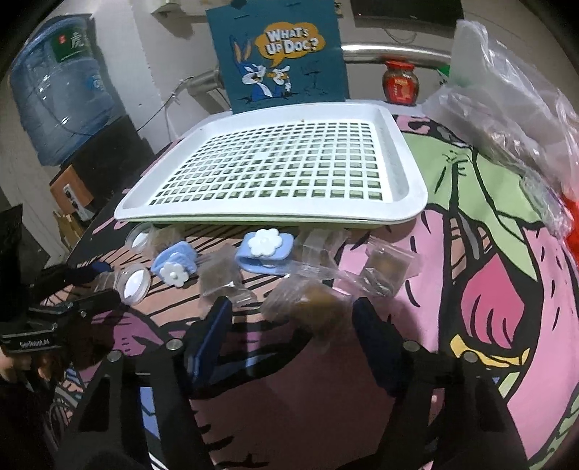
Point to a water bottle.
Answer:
(61,90)

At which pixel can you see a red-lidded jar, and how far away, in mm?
(399, 85), 342 mm

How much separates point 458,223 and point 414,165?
0.062 meters

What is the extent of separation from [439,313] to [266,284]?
11.6 cm

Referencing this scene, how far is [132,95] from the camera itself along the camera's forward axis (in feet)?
1.305

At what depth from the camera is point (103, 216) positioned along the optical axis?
0.289m

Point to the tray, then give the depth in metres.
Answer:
(271, 214), 0.141 metres

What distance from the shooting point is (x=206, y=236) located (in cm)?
19.3

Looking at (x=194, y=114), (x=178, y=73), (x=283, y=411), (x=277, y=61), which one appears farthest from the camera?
(x=194, y=114)

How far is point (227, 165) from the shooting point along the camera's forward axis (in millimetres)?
256

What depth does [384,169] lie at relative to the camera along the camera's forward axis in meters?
0.194

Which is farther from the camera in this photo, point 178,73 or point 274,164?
point 178,73

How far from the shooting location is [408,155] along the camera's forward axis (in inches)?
6.40

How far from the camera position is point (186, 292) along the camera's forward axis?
15.6cm

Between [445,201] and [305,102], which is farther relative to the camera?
[305,102]

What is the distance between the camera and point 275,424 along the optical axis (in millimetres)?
87

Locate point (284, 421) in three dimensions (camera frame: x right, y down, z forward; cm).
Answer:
(-0.3, 9.3, 8.8)

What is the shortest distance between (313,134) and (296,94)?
211 mm

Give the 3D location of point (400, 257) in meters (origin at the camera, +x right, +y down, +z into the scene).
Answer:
(0.068, 0.009, 0.125)

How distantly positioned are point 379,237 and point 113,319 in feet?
0.794
